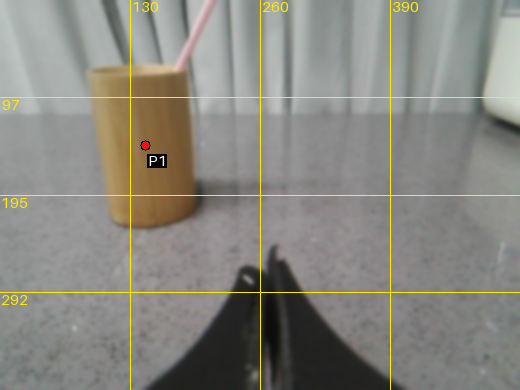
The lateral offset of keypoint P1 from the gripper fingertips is 9.5 cm left.
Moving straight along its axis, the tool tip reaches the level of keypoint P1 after 21.4 cm.
